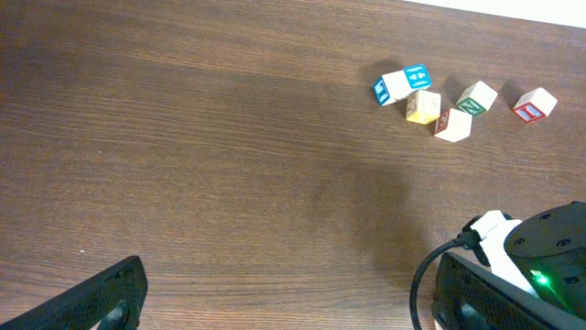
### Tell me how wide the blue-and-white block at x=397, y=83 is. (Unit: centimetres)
My estimate is 3.4 cm.

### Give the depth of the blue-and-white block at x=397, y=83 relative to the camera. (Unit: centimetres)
The blue-and-white block at x=397, y=83 sits about 37.2 cm away.

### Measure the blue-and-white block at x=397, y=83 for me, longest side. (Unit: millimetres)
70 mm end to end.

